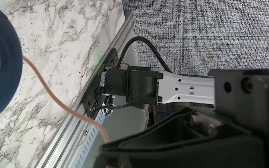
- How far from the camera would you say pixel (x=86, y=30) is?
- 40.3cm.
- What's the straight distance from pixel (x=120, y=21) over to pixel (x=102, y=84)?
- Straight line: 22.7cm.
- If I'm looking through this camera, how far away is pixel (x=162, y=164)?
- Approximately 8.8cm.
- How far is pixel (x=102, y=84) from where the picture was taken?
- The camera is 46.7cm from pixel (x=102, y=84).
